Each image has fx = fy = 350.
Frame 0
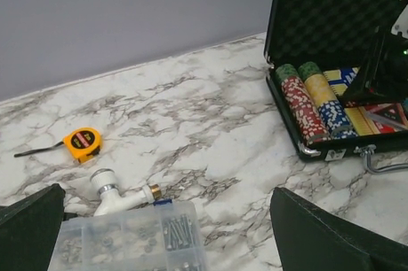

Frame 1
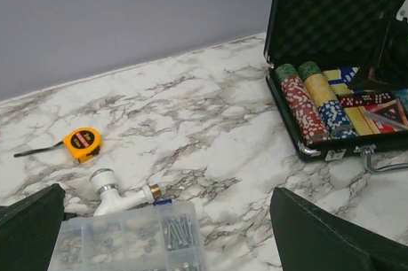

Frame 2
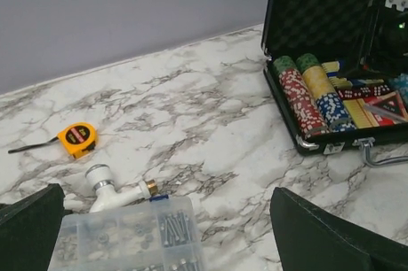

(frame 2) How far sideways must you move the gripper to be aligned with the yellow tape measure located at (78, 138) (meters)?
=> left 0.159m
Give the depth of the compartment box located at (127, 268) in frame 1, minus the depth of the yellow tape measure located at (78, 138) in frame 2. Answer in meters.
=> -0.110m
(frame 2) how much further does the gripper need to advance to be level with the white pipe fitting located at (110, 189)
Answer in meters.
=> 0.198m
